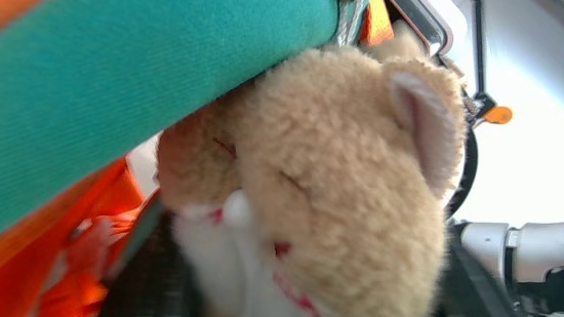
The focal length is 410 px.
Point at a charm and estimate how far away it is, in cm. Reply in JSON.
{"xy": [328, 253], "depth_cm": 5.6}
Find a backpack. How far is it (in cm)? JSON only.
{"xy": [124, 60], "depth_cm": 5.5}
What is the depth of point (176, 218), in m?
0.07
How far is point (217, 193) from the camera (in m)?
0.07
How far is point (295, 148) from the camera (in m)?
0.06
